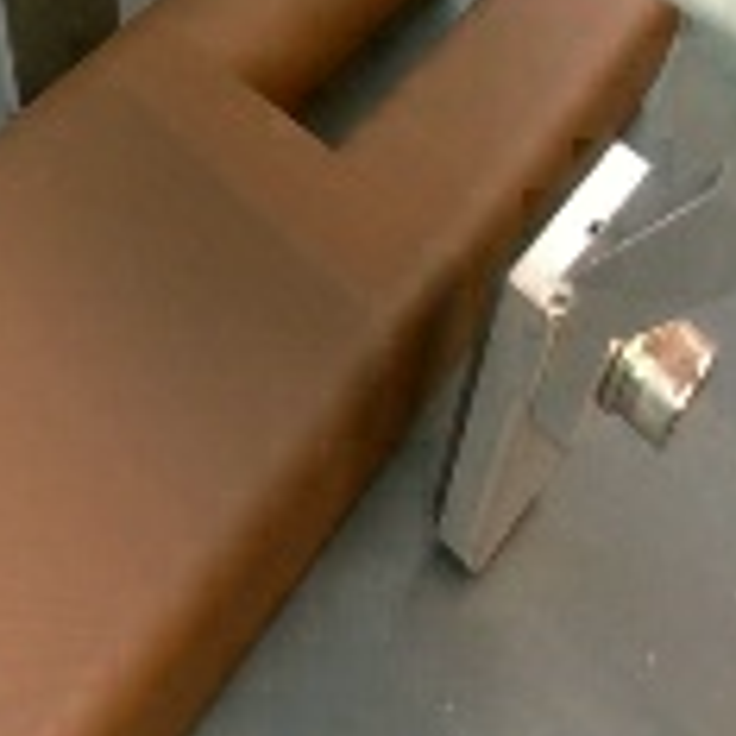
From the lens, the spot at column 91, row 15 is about 15.4cm away.
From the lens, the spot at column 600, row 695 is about 12.8cm away.
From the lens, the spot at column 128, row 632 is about 9.4cm away.
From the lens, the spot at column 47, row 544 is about 9.7cm away.
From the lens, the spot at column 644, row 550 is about 14.0cm away.
